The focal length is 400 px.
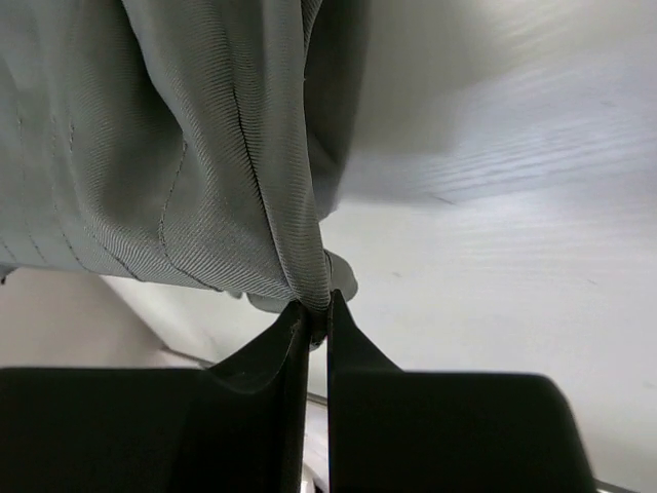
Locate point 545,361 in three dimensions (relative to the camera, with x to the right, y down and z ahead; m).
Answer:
(0.120, 0.068, 0.231)

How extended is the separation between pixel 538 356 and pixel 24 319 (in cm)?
82.8

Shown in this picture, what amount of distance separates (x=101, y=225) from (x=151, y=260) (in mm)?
25

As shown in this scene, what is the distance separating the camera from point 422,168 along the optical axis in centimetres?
19.2

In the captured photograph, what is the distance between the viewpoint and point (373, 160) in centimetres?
20.5

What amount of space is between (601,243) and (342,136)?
0.127 metres

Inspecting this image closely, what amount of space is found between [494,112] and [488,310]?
0.119 meters

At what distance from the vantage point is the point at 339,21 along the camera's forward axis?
0.546 feet

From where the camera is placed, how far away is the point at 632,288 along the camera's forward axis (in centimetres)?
17.1

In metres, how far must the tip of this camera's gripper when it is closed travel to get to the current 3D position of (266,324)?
0.298

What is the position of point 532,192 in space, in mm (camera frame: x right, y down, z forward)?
(82, -21, 169)

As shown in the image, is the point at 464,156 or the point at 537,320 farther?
the point at 537,320

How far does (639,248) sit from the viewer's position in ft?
0.521

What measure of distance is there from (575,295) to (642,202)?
58 mm

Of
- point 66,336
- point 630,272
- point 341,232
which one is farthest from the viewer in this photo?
point 66,336

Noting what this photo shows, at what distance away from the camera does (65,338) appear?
75.1cm

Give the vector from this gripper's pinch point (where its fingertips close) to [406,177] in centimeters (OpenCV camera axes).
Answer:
(4.0, -5.2, 5.2)

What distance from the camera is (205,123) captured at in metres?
0.134

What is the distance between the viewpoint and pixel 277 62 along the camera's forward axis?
0.137 meters

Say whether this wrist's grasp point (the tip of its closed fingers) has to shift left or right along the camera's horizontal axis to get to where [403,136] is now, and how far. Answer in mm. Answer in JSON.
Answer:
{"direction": "right", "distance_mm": 36}

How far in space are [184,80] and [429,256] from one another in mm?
153

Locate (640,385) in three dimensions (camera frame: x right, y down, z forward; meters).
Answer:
(0.155, 0.073, 0.204)

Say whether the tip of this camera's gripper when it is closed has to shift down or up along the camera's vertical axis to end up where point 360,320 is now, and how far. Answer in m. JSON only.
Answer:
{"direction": "down", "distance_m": 0.042}

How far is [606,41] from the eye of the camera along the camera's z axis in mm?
123

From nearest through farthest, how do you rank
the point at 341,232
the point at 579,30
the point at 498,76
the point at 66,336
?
the point at 579,30
the point at 498,76
the point at 341,232
the point at 66,336

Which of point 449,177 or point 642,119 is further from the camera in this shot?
point 449,177

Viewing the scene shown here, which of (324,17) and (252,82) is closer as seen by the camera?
(252,82)
